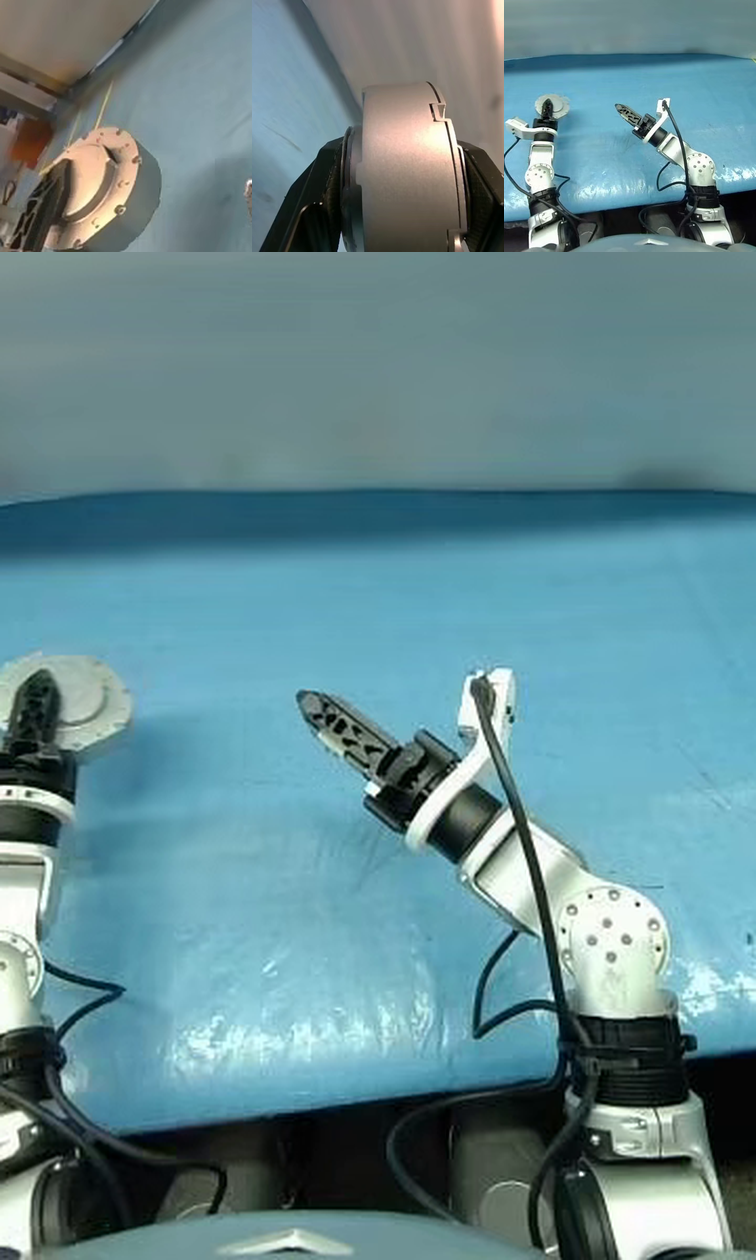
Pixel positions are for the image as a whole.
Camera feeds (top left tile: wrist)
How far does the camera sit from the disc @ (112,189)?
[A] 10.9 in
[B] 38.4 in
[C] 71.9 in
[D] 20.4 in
A
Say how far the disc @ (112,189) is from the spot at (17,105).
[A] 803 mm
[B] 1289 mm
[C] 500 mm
A
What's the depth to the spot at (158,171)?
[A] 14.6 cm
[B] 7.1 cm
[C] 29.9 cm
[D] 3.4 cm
C
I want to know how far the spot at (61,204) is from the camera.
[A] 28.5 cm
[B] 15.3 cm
A
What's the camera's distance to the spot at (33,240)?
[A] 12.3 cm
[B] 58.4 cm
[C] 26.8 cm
C
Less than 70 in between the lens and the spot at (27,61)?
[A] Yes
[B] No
A
